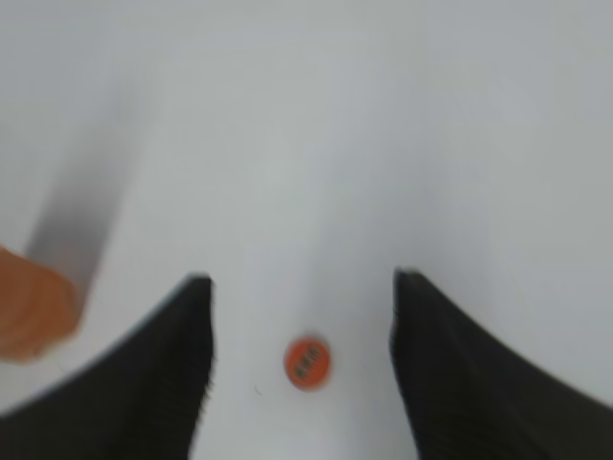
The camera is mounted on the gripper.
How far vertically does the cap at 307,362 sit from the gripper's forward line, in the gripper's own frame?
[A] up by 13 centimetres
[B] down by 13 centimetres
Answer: [B]
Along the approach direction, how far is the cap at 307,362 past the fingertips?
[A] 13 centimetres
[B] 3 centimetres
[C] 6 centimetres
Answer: [A]
